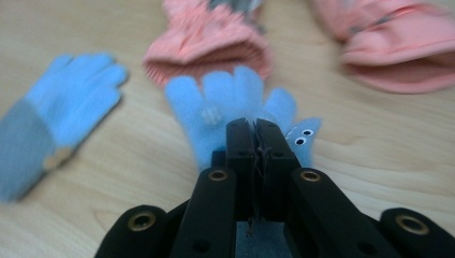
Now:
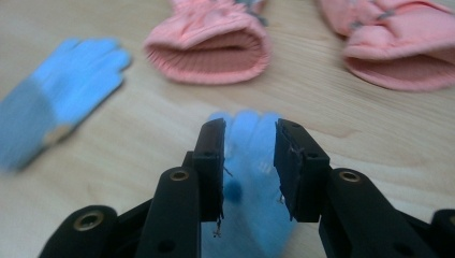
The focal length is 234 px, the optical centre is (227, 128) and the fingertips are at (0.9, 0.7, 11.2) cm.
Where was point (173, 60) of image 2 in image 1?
[172, 74]
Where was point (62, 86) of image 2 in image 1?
[59, 106]
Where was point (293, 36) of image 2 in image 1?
[290, 41]
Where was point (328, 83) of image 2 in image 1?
[329, 89]
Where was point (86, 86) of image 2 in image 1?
[84, 104]
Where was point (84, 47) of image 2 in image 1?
[78, 64]
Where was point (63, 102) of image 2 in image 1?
[61, 123]
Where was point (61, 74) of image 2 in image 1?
[57, 94]
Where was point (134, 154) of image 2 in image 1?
[137, 174]
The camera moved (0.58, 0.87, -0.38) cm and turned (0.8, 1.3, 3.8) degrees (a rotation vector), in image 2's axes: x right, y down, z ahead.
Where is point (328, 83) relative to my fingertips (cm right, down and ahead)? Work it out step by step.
Match in image 1: (329, 89)
Lens distortion: small
Without the rotation = (329, 89) rotated by (-0.8, -1.3, -3.8) degrees = (320, 86)
Disparity in x = 320 - 328 = -8 px, too small to triangulate
Depth ≈ 20.4 cm
Right of the camera = (x - centre x) · depth / focal length = (328 - 227) · 20.4 / 234 = 8.8 cm
Down from the camera = (y - centre y) · depth / focal length = (83 - 128) · 20.4 / 234 = -3.9 cm
From the fingertips = (right, down, depth) - fingertips = (8.8, -3.9, 20.4) - (0.9, 0.7, 11.2) = (7.9, -4.6, 9.2) cm
Between the fingers? no
